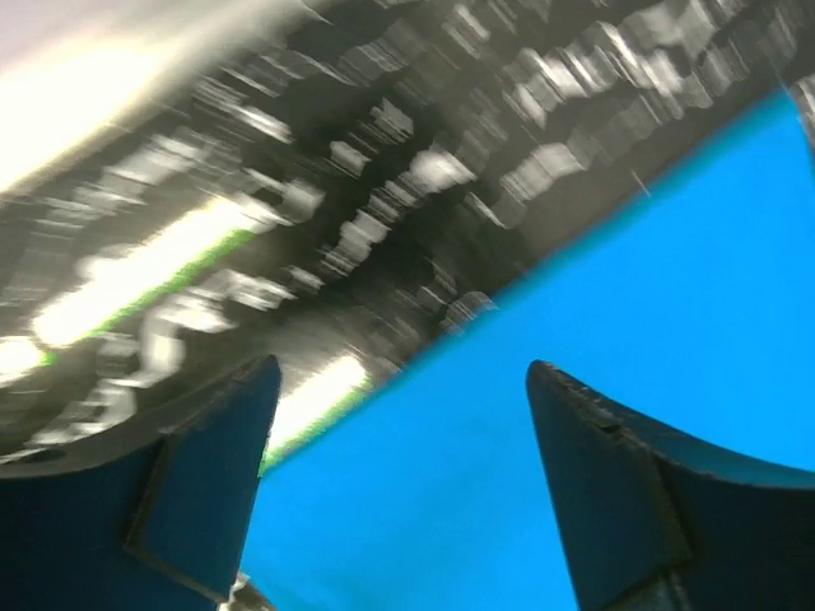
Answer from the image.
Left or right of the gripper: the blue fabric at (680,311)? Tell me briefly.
The blue fabric at (680,311) lies to the gripper's right.
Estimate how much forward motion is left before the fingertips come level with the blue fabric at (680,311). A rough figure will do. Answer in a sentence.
Along where the gripper points, the separation between its tips and the blue fabric at (680,311) is 14 cm.
